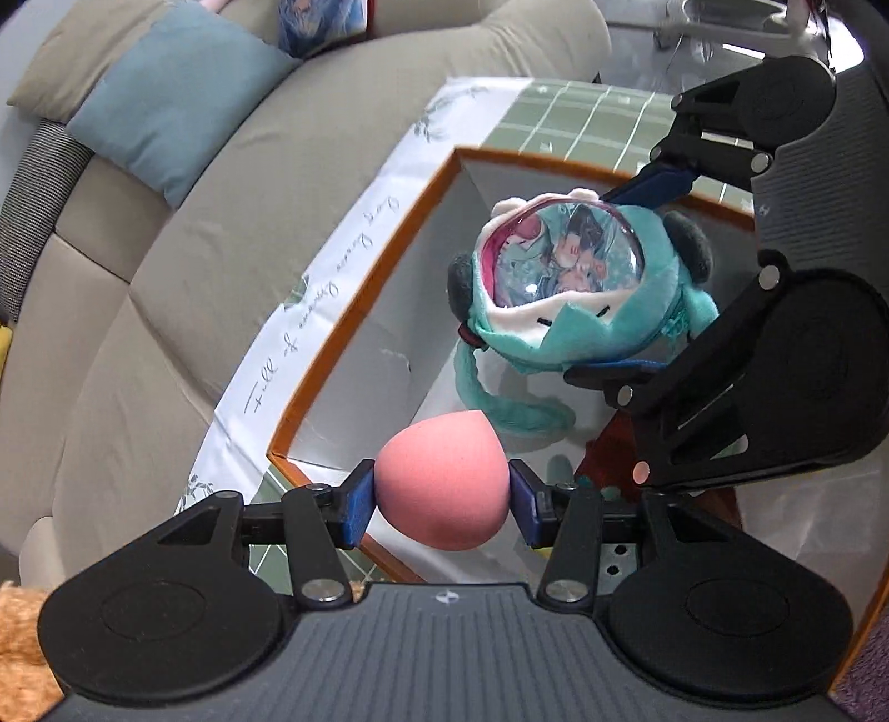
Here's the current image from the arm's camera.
Q: To push the blue cushion located at (165, 109) off the nearer of the photo's left and right edges, which side of it do I poke, left or right? Return JSON.
A: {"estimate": "right"}
Q: If the goal is to get the blue cushion located at (165, 109) nearer the photo's vertical midline, should I tap its left or right side? Return JSON.
A: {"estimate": "left"}
